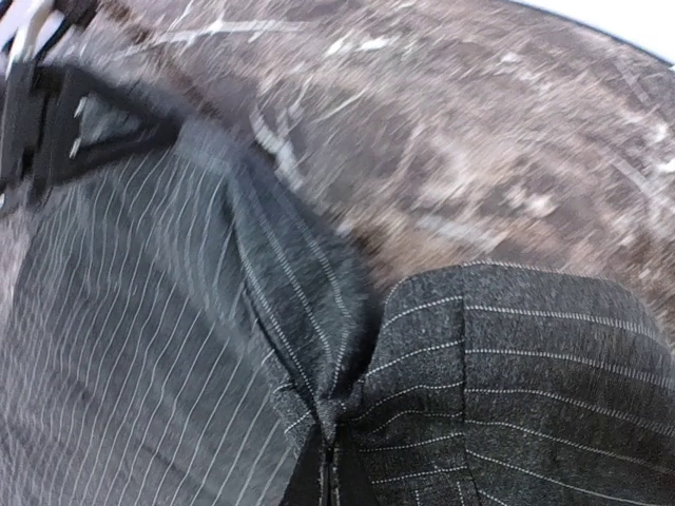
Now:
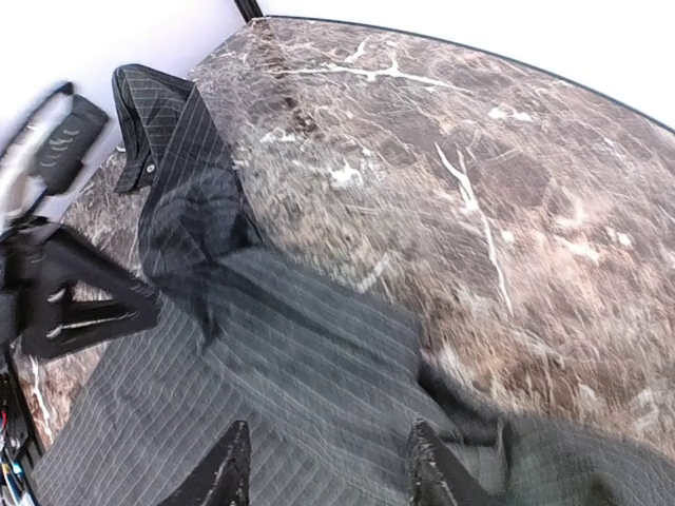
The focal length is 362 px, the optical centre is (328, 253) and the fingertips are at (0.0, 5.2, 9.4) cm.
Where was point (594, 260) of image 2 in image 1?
[489, 251]
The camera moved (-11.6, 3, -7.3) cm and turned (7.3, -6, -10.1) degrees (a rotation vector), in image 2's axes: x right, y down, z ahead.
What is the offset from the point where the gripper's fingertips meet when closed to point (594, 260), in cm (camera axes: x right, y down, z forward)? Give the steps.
Same point in image 1: (489, 251)
Lens distortion: large, but it mostly cancels out here
Corrected for the turn = (489, 251) rotated by (-7.3, 6, 10.1) degrees = (533, 332)
Parallax in y = 332 - 260 = 72 px
Pixels from centre = 332 - 253 = 79 px
Depth = (focal length × move down - pixels from centre × move ahead) / parallax = (362 × 3 - 79 × (-7.3)) / 72 = (1086 - (-576.7)) / 72 = 1662.7 / 72 = 23.1 cm
Right of the camera ≈ 20.9 cm
Down from the camera ≈ 0.6 cm
Offset = (right, down, depth) - fingertips = (20.9, 0.6, 23.1) - (0.0, 5.2, 9.4) = (20.9, -4.6, 13.7) cm
Would the fingertips close on that exact spot? no
